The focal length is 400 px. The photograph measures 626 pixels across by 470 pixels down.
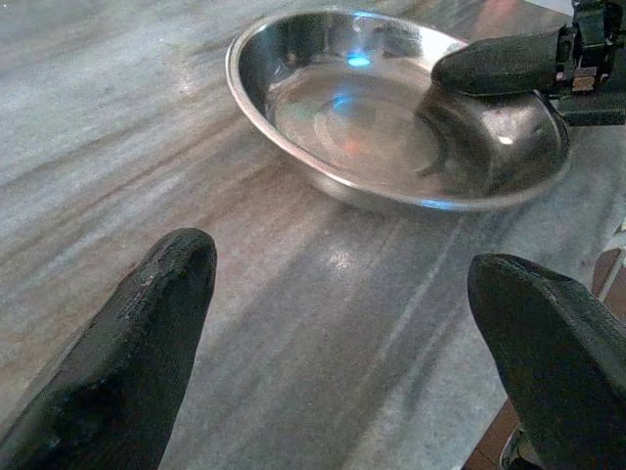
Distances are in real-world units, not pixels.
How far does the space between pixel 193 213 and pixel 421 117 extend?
13.0cm

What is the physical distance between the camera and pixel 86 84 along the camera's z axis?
0.206 meters

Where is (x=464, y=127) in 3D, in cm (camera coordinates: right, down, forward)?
(7.9, -5.7, 21.1)

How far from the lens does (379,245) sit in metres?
0.155

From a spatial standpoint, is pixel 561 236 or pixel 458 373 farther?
pixel 561 236

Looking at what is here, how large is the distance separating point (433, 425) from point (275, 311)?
59 millimetres

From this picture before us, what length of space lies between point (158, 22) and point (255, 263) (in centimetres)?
20.4

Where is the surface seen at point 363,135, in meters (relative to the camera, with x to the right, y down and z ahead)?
(0.023, -0.049, 0.198)

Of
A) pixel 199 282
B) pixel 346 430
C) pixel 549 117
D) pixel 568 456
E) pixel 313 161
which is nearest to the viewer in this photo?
pixel 568 456

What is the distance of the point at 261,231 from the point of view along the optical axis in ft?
0.505

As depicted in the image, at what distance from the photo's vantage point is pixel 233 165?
0.175 m

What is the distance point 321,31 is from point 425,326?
177 mm

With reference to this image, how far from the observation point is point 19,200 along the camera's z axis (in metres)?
0.154

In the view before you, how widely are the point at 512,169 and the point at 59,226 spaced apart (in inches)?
7.67

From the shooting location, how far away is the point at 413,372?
0.124 metres

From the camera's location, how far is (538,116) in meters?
0.200

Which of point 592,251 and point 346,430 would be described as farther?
point 592,251

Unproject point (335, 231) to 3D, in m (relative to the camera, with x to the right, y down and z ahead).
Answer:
(0.008, -0.001, 0.157)

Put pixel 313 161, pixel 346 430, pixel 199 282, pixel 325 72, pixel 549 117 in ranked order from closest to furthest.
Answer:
pixel 199 282 → pixel 346 430 → pixel 313 161 → pixel 549 117 → pixel 325 72

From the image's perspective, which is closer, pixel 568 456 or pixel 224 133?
pixel 568 456

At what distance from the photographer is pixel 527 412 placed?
0.077 meters

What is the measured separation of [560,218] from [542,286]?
119mm

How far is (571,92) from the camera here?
19.5 centimetres
